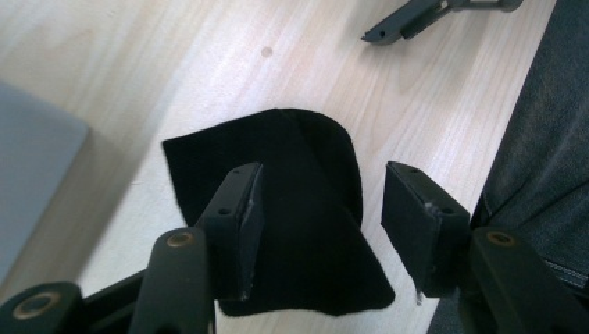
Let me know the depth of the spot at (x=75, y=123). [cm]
about 14.4 cm
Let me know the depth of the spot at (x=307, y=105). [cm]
about 17.0 cm
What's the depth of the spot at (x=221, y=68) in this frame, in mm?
about 165 mm
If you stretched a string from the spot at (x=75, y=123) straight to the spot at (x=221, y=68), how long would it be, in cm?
about 7.6 cm
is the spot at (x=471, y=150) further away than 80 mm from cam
yes
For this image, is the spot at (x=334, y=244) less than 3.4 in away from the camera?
no
